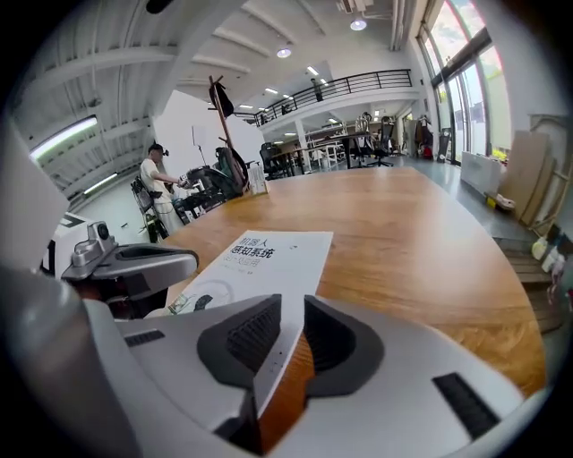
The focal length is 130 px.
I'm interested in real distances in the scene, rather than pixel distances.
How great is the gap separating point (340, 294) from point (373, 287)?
37 mm

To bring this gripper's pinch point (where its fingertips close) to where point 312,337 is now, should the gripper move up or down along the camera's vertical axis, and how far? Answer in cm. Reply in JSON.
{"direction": "down", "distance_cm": 3.7}

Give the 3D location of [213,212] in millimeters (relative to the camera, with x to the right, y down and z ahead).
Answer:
(-379, -83, 613)

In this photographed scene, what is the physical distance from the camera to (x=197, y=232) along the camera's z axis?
42.7cm

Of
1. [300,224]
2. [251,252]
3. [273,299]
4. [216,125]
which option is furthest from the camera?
[216,125]

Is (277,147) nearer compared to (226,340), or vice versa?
(226,340)

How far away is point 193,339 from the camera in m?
0.039

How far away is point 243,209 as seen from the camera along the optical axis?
1.635ft

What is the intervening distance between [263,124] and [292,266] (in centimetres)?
659.2

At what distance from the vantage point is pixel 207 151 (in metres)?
2.694

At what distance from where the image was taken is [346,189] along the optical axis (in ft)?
1.337

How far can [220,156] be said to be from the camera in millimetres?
902

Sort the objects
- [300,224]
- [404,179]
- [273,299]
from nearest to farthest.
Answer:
[273,299] < [300,224] < [404,179]

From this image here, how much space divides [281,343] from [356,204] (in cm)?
30.5

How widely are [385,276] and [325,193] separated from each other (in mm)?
334

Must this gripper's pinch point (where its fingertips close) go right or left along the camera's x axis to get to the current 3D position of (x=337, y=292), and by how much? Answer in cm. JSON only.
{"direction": "right", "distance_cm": 5.7}

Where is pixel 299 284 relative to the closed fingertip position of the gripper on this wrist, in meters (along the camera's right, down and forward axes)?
(0.018, 0.013, 0.047)

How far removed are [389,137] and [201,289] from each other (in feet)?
10.948

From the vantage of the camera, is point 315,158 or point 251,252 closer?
point 251,252

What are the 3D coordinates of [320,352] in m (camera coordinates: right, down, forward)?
(0.023, 0.094, 0.080)

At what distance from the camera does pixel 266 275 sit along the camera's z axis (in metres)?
0.177

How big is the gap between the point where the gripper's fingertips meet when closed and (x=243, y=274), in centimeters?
10.3

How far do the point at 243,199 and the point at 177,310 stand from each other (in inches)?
23.71

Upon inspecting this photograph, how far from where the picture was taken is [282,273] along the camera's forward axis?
175 millimetres

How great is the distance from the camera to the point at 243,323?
0.062 m

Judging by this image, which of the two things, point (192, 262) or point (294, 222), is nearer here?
point (192, 262)

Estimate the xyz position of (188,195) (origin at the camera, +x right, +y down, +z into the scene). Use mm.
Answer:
(-1223, -407, 1377)
